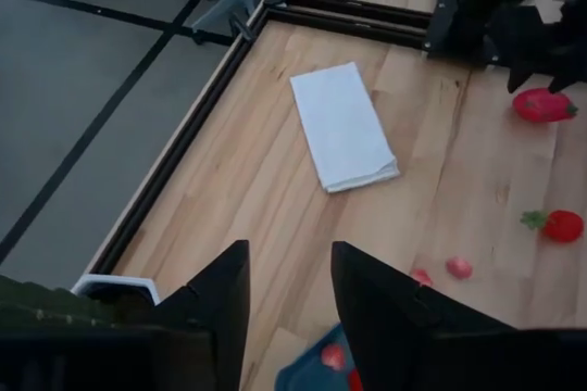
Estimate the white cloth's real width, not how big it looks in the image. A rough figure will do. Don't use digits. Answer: Twelve centimetres
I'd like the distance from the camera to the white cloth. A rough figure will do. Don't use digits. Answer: Fifty-three centimetres
